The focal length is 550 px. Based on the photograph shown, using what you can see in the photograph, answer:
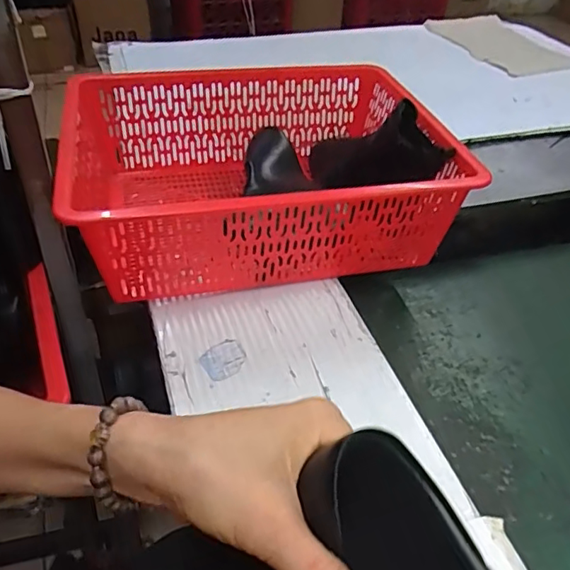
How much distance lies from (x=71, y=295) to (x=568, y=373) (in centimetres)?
60.6

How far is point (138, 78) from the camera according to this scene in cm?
79.8

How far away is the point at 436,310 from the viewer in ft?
2.383

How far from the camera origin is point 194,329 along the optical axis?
2.084 ft

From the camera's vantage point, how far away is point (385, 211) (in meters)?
0.623

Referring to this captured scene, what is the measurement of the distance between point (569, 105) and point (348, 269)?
0.780 metres

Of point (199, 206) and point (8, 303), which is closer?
point (199, 206)

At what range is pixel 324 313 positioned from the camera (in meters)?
0.650

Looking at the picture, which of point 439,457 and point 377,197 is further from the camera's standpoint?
point 377,197

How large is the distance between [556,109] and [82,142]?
93.4 cm

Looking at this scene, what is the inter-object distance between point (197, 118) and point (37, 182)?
1.108ft

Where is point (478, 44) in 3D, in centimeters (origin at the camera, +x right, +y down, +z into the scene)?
(49.8, -61.8, 142.5)

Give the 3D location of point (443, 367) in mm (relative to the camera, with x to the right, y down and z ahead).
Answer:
(187, 97, 655)

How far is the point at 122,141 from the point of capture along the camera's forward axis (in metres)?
0.838

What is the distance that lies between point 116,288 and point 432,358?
0.379m

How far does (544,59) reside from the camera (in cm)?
131.8

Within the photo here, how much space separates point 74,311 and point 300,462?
1.724 ft

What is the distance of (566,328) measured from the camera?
700 millimetres

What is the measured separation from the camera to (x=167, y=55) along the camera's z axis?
4.356ft

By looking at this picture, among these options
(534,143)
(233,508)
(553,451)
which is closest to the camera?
(233,508)

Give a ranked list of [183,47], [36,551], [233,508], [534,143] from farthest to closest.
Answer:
[183,47] > [36,551] > [534,143] > [233,508]

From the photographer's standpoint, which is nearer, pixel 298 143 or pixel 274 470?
pixel 274 470

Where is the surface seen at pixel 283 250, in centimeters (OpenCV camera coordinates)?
(-0.2, -3.9, 63.2)
